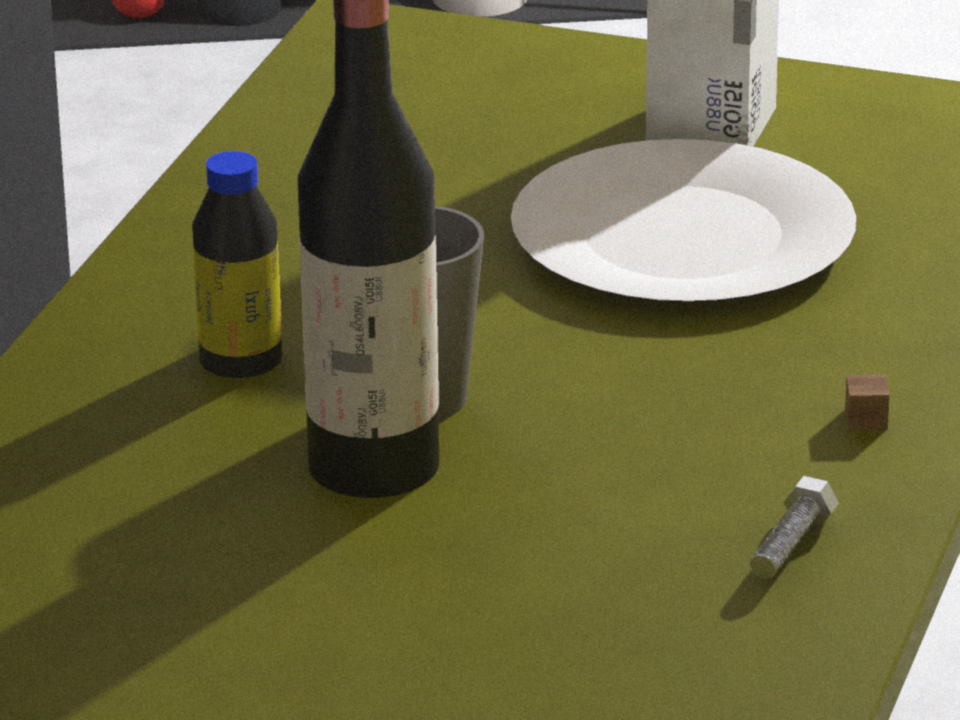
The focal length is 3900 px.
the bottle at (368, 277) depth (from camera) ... 7.0 feet
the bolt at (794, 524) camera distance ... 7.1 feet
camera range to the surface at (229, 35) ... 13.9 feet
